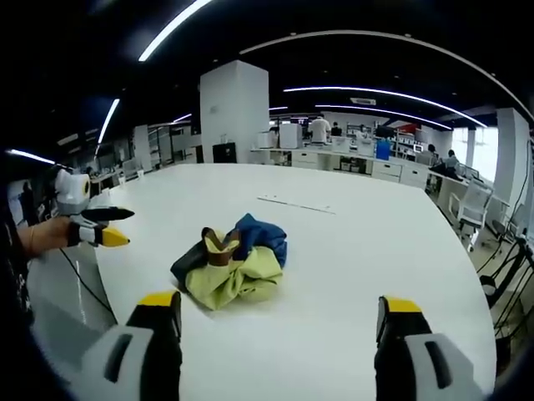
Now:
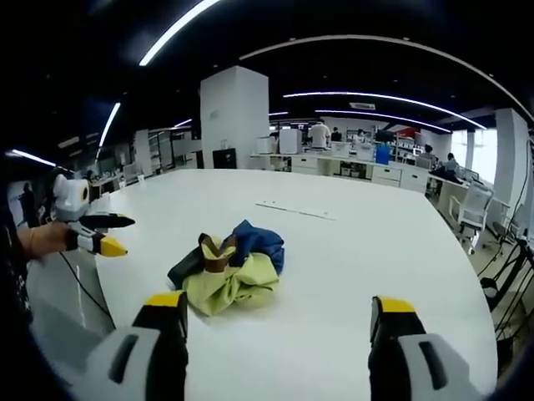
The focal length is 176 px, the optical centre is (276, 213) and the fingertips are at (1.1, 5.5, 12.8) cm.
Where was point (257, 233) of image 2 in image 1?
[260, 226]
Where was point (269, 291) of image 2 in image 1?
[273, 285]
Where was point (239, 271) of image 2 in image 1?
[243, 264]
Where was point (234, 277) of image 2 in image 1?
[238, 271]
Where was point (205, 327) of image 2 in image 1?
[209, 320]
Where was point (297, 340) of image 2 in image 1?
[301, 334]
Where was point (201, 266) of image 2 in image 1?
[205, 259]
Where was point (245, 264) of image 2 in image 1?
[249, 258]
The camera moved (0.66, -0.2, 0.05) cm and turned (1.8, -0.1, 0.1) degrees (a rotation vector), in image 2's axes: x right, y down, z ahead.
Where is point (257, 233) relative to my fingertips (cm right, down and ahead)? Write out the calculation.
In image 1: (260, 226)
Lens distortion: small
Without the rotation = (260, 226) rotated by (-1.8, 0.1, -0.1) degrees = (260, 232)
Shift in x = 260 − 257 = 3 px, too small to triangulate
Estimated depth ≈ 33.1 cm
Right of the camera = (x − centre x) × depth ÷ focal length = (257 − 276) × 33.1 ÷ 176 = -3.6 cm
Down from the camera = (y − centre y) × depth ÷ focal length = (233 − 213) × 33.1 ÷ 176 = 3.8 cm
From the fingertips = (right, down, depth) − fingertips = (-3.6, 3.8, 33.1) − (1.1, 5.5, 12.8) = (-4.7, -1.7, 20.3) cm
Between the fingers? no
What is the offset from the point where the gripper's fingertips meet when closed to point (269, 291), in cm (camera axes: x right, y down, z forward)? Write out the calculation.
In image 1: (273, 285)
Lens distortion: small
Without the rotation = (273, 285) rotated by (-1.8, 0.1, -0.1) degrees = (273, 292)
Shift in x = 273 − 269 = 4 px, too small to triangulate
Estimated depth ≈ 24.1 cm
Right of the camera ≈ -0.9 cm
Down from the camera ≈ 11.6 cm
From the fingertips = (right, down, depth) − fingertips = (-0.9, 11.6, 24.1) − (1.1, 5.5, 12.8) = (-2.0, 6.1, 11.3) cm
Between the fingers? no
